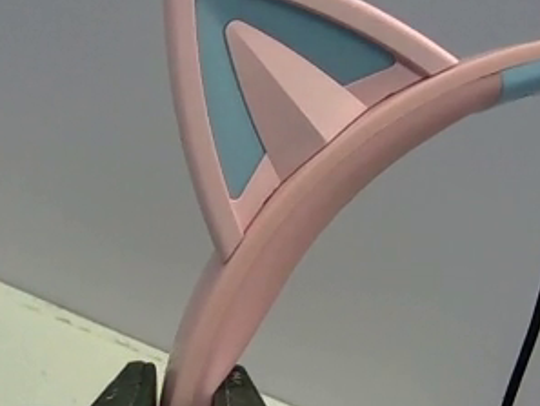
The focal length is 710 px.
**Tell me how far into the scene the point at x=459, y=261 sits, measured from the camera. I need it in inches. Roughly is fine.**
~29 inches

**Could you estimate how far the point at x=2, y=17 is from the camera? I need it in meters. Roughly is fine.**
~0.59 meters

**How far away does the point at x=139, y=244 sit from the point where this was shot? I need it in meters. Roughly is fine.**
~0.73 meters

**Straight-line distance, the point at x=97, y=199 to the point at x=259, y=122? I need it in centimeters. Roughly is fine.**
~60 centimeters

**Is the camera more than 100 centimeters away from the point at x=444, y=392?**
nope

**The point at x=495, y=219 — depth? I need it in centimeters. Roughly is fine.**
~71 centimeters

